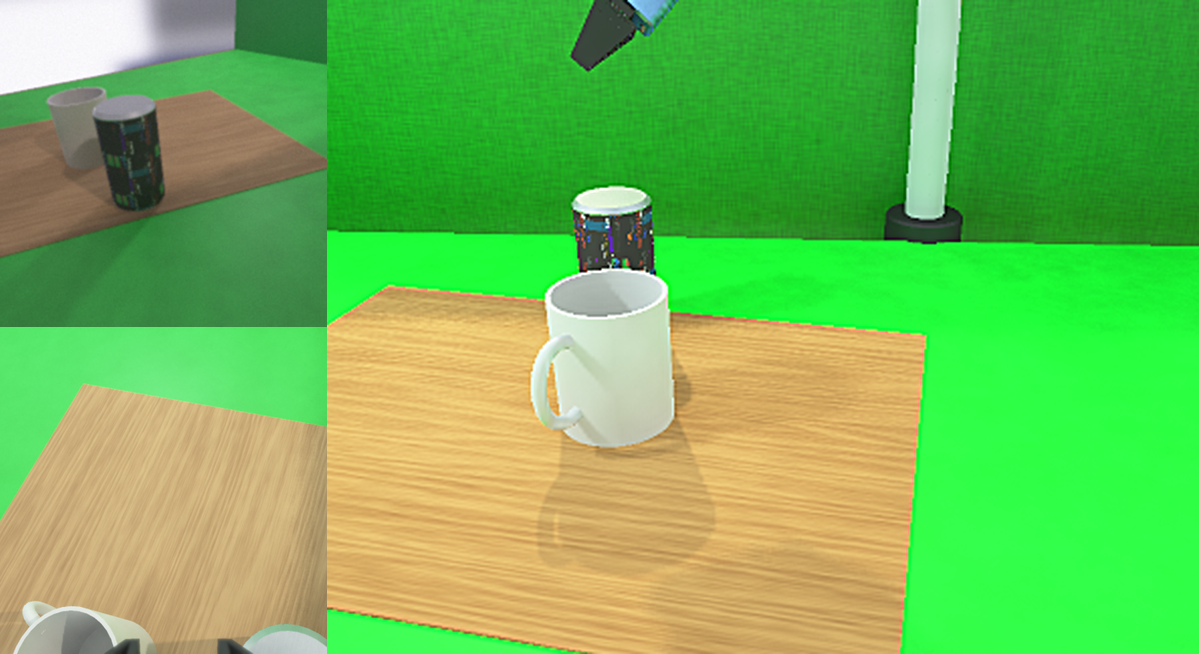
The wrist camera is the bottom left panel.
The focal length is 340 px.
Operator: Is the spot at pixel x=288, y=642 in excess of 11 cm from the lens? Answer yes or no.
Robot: yes
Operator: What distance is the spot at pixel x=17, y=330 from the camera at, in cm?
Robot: 60.7 cm
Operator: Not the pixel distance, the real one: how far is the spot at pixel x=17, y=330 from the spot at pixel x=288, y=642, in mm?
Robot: 650 mm
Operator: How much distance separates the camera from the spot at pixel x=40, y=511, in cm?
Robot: 42.1 cm
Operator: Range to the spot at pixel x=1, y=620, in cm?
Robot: 37.0 cm
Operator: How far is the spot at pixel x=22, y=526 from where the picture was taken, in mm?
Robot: 417 mm
